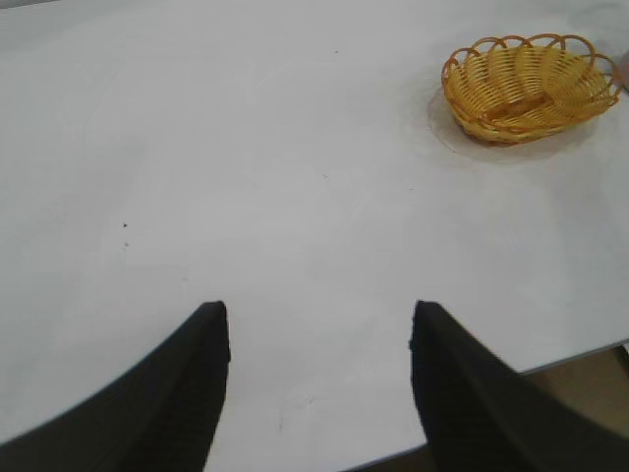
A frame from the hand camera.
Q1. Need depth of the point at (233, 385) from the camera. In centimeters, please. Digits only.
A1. 33.6

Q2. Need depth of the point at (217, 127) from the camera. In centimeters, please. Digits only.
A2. 47.9

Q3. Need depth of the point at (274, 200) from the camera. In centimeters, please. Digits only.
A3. 42.8

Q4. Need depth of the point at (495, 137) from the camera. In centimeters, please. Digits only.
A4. 44.5

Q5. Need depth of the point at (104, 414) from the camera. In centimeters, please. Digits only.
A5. 7.4

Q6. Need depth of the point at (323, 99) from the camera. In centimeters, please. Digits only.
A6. 50.4

